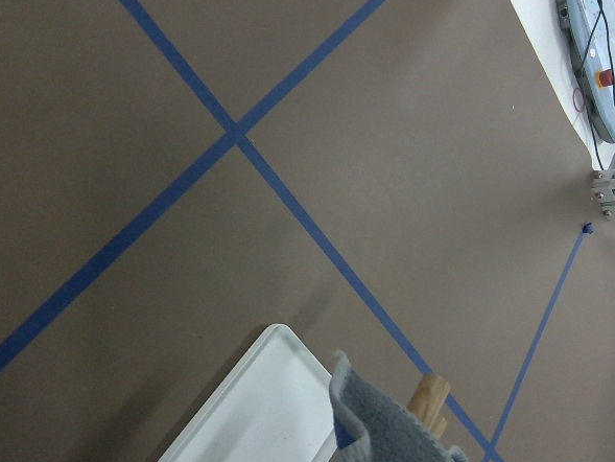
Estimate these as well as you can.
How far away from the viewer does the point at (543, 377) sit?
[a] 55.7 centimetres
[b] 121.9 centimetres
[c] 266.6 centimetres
[a] 55.7 centimetres

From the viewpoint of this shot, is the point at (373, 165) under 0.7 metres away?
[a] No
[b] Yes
[b] Yes

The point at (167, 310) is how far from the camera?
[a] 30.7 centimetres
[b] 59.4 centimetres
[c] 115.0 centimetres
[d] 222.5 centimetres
[a] 30.7 centimetres

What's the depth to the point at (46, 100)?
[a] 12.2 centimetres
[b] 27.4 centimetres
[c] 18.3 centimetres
[b] 27.4 centimetres

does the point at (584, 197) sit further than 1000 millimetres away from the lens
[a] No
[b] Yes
[a] No

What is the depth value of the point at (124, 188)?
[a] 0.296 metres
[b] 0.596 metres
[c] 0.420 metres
[a] 0.296 metres

